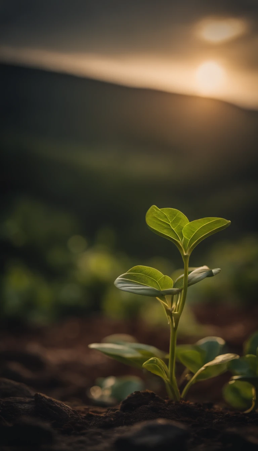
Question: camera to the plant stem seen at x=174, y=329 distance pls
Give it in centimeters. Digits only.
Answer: 26.5

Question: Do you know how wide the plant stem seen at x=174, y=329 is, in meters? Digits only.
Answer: 0.003

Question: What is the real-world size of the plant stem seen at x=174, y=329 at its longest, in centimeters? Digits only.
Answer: 8.8

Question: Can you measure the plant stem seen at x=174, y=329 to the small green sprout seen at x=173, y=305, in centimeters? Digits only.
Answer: 2.0

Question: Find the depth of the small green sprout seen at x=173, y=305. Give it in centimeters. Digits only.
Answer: 28.2

